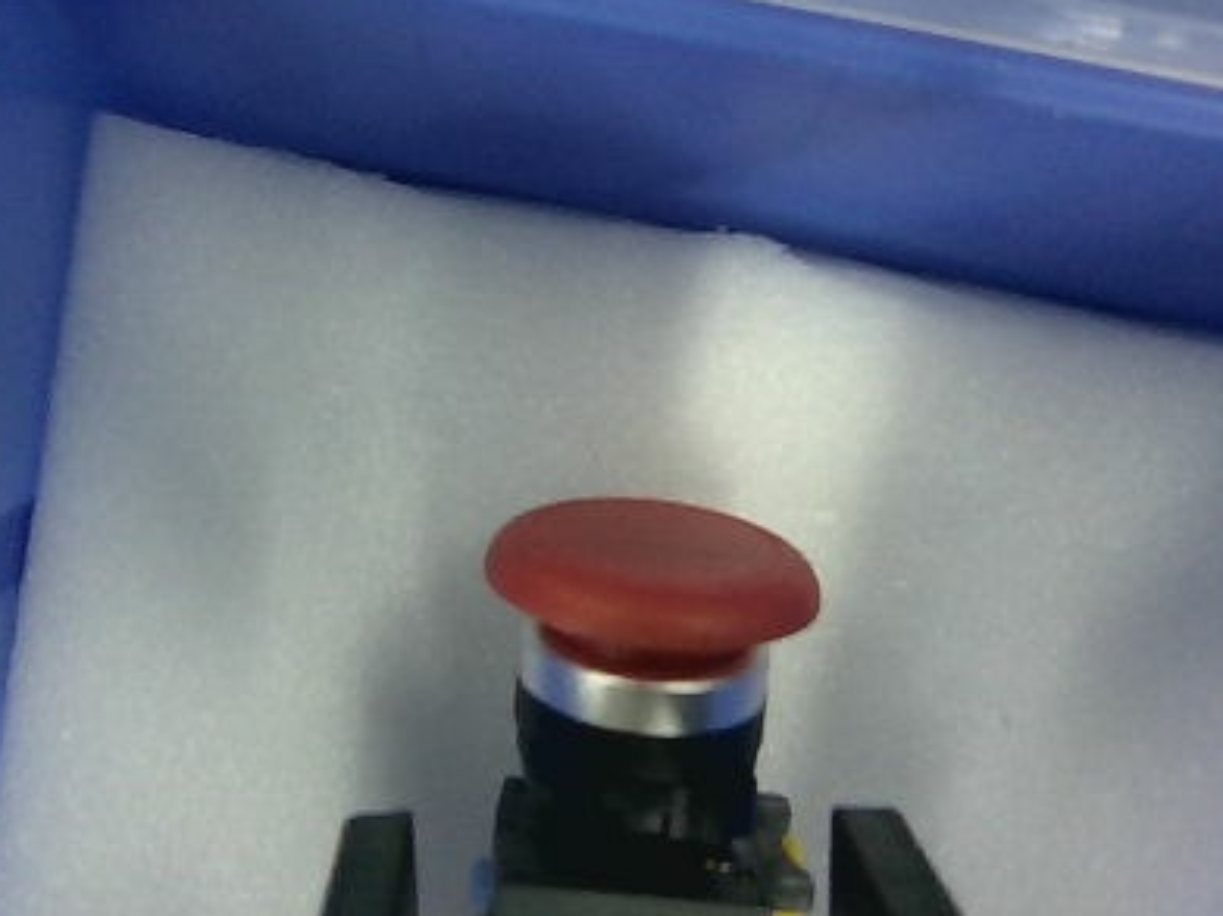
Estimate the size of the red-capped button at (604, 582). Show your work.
True size ~ 3.8 cm
Endpoints: (485, 565), (813, 612)
Size in pixels = sqrt((813 - 485)**2 + (612 - 565)**2) = 331 px
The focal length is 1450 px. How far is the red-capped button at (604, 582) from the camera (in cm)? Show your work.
Depth = focal length * true size / size in pixels = 1450 * 3.8 / 331 = 16.6 cm
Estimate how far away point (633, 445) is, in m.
0.190
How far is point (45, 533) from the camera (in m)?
0.194
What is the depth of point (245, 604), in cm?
19.5
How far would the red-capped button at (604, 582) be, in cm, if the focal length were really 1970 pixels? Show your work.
Depth = focal length * true size / size in pixels = 1970 * 3.8 / 331 = 22.6 cm
